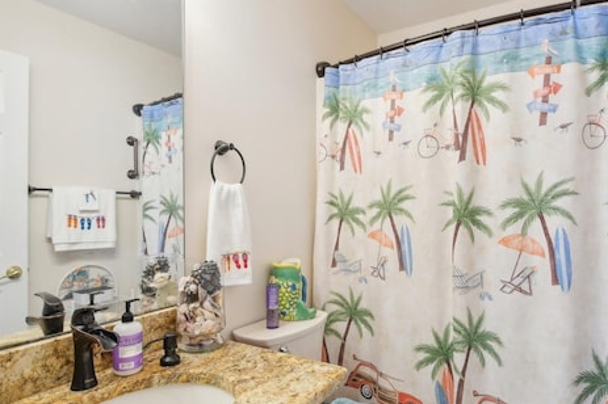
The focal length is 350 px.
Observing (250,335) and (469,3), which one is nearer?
(250,335)

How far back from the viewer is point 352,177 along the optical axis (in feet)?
5.72

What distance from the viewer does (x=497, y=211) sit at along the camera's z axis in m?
1.36

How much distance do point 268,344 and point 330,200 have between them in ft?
2.61

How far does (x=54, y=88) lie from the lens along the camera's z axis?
954 millimetres

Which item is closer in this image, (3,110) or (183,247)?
(3,110)

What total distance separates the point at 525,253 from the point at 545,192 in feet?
0.81

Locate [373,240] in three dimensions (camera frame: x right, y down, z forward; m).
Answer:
(0.34, 0.19, 1.67)

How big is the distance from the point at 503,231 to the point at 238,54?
4.19ft

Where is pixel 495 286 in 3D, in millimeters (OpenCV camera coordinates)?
(776, 342, 1334)

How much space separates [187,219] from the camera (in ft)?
4.05

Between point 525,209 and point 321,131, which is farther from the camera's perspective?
point 321,131

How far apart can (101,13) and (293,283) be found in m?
1.14

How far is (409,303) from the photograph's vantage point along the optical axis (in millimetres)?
1550

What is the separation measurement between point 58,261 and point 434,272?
1.36 metres

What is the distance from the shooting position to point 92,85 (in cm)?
103

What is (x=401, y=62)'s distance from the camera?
163cm

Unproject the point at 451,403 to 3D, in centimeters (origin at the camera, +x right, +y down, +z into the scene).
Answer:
(64, 87, 141)

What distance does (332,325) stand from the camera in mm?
1765

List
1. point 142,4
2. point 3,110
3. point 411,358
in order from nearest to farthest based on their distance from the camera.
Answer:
point 3,110 < point 142,4 < point 411,358

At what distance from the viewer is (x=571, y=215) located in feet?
3.97

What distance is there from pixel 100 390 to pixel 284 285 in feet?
2.50

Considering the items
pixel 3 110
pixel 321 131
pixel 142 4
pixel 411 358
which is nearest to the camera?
pixel 3 110
